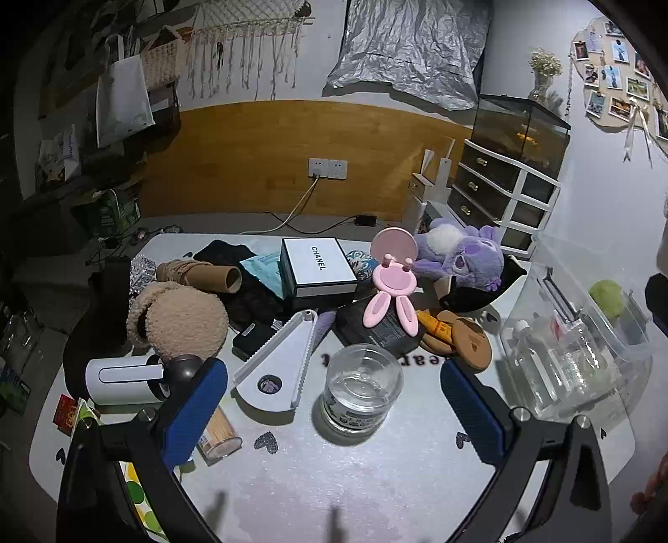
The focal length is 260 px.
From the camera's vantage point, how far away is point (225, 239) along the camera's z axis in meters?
0.57

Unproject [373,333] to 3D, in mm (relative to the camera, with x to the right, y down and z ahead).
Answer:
(58, 64, 346)

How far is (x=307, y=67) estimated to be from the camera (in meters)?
0.75

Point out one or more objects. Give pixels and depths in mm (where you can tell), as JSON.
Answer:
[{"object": "clear glass jar", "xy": [361, 388]}, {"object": "tabletop", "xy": [376, 480], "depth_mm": 229}]

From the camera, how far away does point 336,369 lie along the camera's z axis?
10.12 inches

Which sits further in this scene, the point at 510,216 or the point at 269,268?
the point at 510,216

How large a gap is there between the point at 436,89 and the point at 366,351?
1.13m

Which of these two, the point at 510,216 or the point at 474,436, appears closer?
the point at 474,436

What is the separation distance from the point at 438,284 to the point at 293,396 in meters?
0.29

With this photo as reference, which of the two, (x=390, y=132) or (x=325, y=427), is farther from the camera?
(x=390, y=132)

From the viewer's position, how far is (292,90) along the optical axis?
2.680ft

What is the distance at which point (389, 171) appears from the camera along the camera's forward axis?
1.04 metres

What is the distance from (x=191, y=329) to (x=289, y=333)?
0.438 feet

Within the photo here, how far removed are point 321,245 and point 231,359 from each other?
225mm

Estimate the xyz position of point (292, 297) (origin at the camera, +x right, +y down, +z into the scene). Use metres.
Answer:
(-0.055, 0.014, 0.352)

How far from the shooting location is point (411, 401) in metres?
0.31

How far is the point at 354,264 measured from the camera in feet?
1.42

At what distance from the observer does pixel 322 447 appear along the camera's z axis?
259mm
